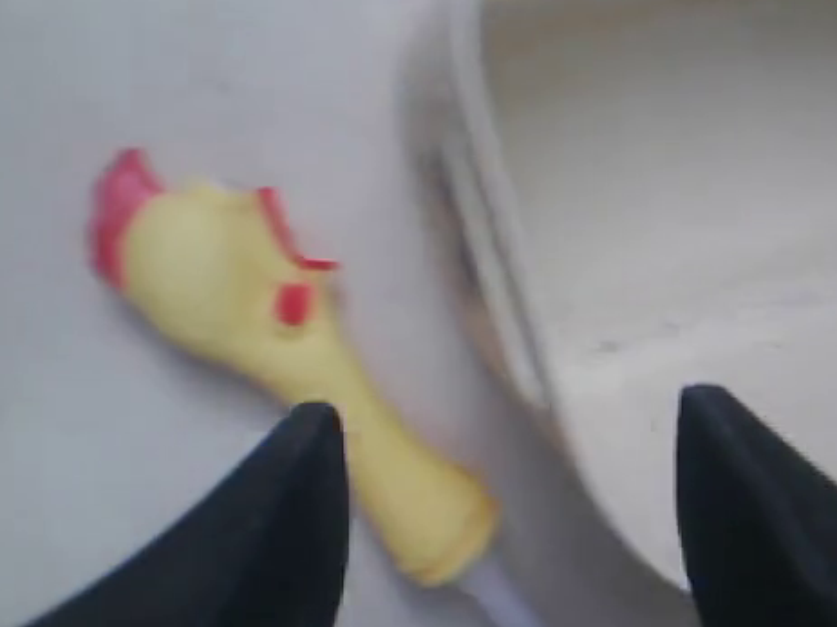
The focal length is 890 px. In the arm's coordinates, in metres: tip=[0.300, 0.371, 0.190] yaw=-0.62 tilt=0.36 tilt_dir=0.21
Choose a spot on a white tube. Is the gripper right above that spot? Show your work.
White tube: pixel (507, 609)
Where the gripper would land: (351, 257)
Error right in the picture ~ 0.063 m
Error up in the picture ~ -0.140 m
Picture right, in the arm's axes = (cos(yaw), sin(yaw)) = (cos(-0.62), sin(-0.62)) = (0.814, -0.581)
Picture up, in the arm's axes = (-sin(yaw), cos(yaw)) = (0.581, 0.814)
Move = error right * picture right + error up * picture up = 0.063 * (0.814, -0.581) + (-0.140) * (0.581, 0.814) = (-0.030, -0.151) m
Goal = tip + move = (0.300, 0.371) + (-0.030, -0.151) = (0.270, 0.220) m
Length of the move = sqrt((-0.030)**2 + (-0.151)**2) = 0.154 m
Lined up (within 0.02 m)? 0.154 >= 0.02, so no
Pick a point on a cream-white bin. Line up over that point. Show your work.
Cream-white bin: pixel (724, 170)
Where the gripper would land: (351, 257)
Error right in the picture ~ 0.152 m
Error up in the picture ~ 0.035 m
Picture right, in the arm's axes = (cos(yaw), sin(yaw)) = (cos(-0.62), sin(-0.62)) = (0.814, -0.581)
Picture up, in the arm's axes = (-sin(yaw), cos(yaw)) = (0.581, 0.814)
Move = error right * picture right + error up * picture up = 0.152 * (0.814, -0.581) + 0.035 * (0.581, 0.814) = (0.144, -0.060) m
Goal = tip + move = (0.300, 0.371) + (0.144, -0.060) = (0.444, 0.311) m
Length of the move = sqrt(0.144**2 + (-0.060)**2) = 0.156 m
Lined up already (within 0.02 m)? 0.156 >= 0.02, so no
